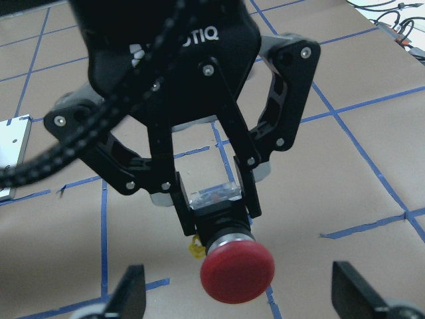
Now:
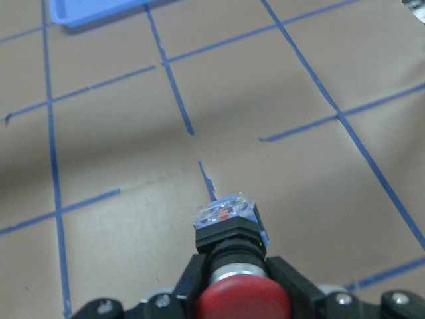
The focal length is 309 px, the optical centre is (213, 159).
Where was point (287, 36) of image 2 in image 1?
[343, 126]
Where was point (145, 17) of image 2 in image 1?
hidden
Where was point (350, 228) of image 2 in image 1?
out of view
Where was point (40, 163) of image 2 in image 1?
[88, 240]
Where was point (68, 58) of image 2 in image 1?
[125, 134]
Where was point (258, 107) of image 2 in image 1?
[317, 199]
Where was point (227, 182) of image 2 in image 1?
[286, 282]
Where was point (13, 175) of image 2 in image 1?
[61, 251]
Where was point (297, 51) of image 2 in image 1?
[355, 141]
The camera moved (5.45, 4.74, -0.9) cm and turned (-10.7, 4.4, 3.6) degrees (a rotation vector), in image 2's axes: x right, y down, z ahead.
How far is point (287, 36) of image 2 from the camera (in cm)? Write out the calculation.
In image 1: (343, 126)
Lens distortion: small
With the camera's turn undone = (343, 126) rotated by (10.7, -4.4, -3.6) degrees = (316, 60)
Shift in x = 316 - 287 = 29 px
Pixels from centre = 316 - 213 = 103 px
Depth = (focal length × move right - pixels from centre × move ahead) / shift = (309 × 5.45 - 103 × (-0.9)) / 29 = (1684.05 - (-92.7)) / 29 = 1776.75 / 29 = 61.3 cm
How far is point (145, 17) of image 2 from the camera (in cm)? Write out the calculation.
In image 1: hidden, so can't triangulate
Depth by eye ≈ 67.6 cm
